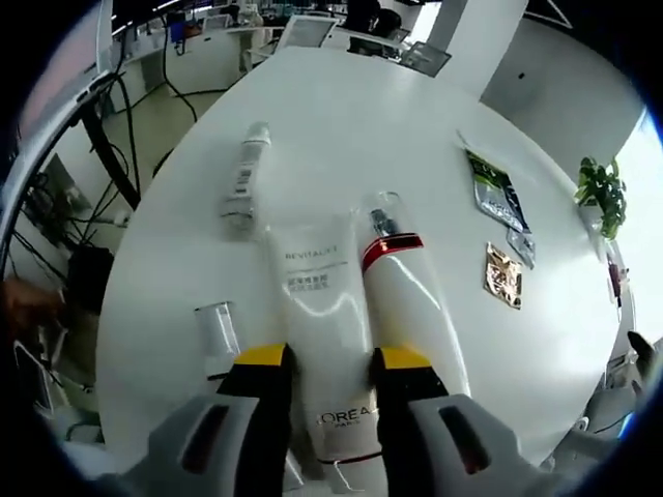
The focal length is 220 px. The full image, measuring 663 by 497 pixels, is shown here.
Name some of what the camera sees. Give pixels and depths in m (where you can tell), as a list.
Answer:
- round white table [342,124]: 0.259 m
- small clear cap [218,331]
- slim clear-and-white bottle [241,178]

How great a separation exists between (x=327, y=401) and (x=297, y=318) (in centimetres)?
4.8

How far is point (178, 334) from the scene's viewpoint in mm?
114

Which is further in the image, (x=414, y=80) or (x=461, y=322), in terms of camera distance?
(x=414, y=80)

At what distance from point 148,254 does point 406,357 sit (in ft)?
0.657

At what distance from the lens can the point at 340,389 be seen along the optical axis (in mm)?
93

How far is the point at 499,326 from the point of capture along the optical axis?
0.160 m

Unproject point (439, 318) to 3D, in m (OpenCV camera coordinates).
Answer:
(0.064, 0.043, 0.118)

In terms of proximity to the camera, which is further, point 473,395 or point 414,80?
point 414,80

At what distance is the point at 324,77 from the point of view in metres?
0.358

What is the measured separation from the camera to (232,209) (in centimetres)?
14.5

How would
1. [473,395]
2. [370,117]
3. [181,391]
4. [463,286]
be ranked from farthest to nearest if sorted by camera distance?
[370,117] > [463,286] > [473,395] > [181,391]

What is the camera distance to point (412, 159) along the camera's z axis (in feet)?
0.811

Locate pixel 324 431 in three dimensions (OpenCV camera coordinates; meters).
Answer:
(-0.006, 0.100, 0.089)

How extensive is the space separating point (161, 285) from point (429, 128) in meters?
0.419

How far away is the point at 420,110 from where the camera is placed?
0.350 meters

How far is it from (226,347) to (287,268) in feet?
0.220

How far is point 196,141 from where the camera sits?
0.204 metres
